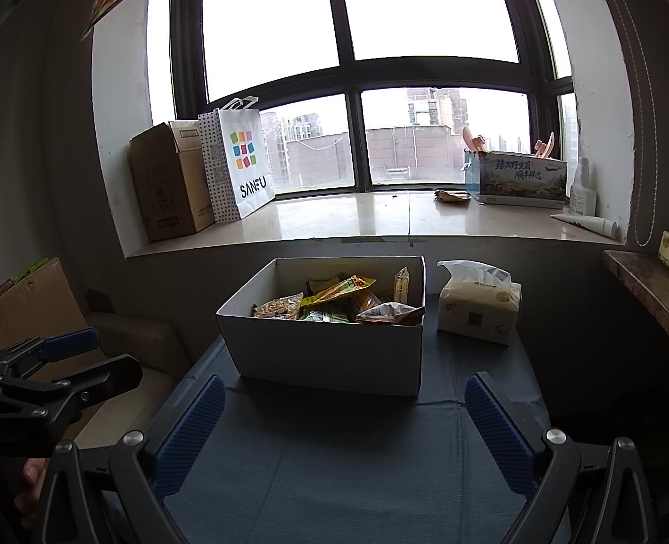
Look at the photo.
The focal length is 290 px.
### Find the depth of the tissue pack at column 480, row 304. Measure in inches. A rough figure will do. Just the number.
16

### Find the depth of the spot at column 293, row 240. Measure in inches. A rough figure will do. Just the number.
25

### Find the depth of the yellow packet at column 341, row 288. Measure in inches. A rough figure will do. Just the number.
19

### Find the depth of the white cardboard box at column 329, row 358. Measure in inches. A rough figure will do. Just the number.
14

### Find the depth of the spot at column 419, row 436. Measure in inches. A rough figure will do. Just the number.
12

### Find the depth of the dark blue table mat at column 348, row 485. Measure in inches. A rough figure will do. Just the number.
10

